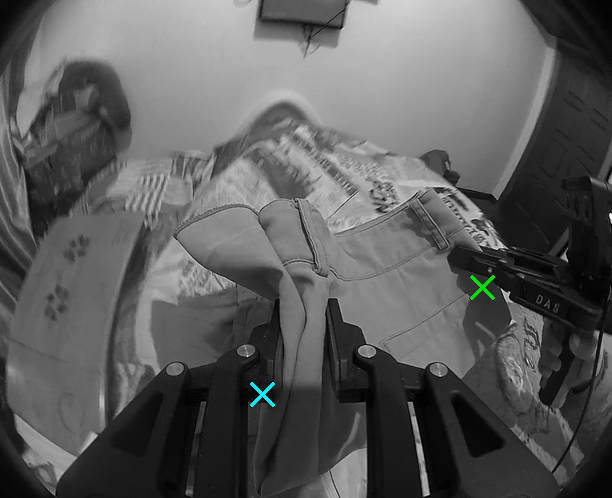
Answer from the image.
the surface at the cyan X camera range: 6.3 centimeters
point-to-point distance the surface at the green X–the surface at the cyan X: 19.3 centimeters
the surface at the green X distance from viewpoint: 16.0 centimeters
